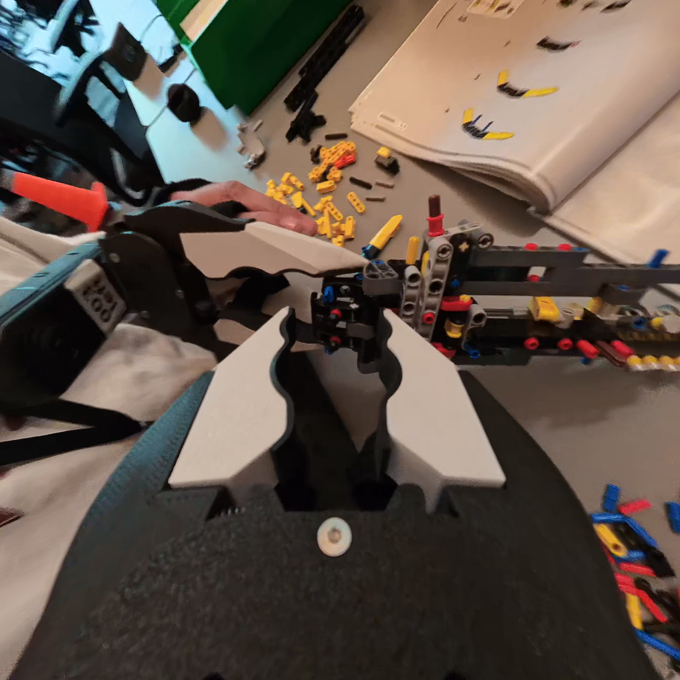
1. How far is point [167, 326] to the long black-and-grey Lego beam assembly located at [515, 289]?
213 mm
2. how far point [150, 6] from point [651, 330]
1165 mm
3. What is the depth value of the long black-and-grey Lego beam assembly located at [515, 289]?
141 mm
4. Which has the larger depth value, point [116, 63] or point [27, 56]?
point [27, 56]
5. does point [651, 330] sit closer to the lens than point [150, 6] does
yes
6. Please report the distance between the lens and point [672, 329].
142 mm
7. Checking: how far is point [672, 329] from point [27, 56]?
5228 mm
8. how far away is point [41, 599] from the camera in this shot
170 mm
